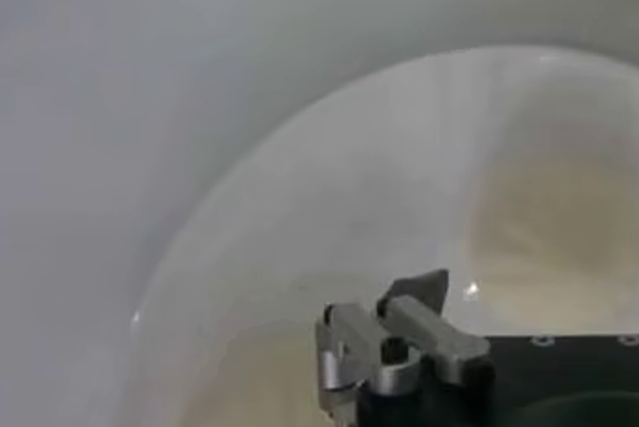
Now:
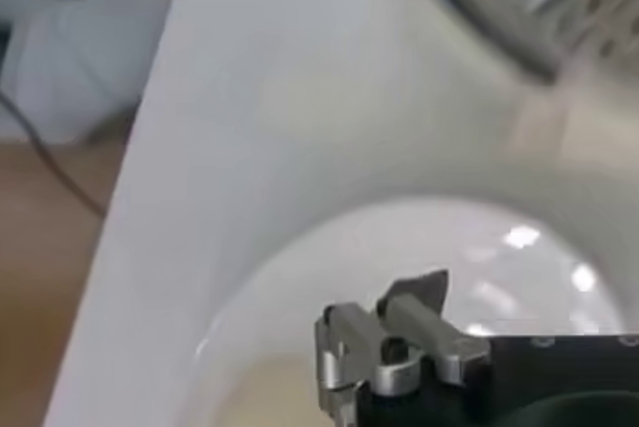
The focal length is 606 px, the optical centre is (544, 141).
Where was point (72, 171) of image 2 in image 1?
hidden
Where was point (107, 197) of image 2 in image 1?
hidden
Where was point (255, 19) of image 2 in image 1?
out of view
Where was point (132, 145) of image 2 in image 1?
out of view
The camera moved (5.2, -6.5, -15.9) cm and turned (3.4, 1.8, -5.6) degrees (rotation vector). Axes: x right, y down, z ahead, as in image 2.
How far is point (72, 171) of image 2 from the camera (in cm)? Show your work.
Match in image 1: hidden, so can't triangulate
Depth ~ 96.1 cm
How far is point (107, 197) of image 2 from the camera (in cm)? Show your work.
Match in image 1: hidden, so can't triangulate
Depth ~ 98.6 cm
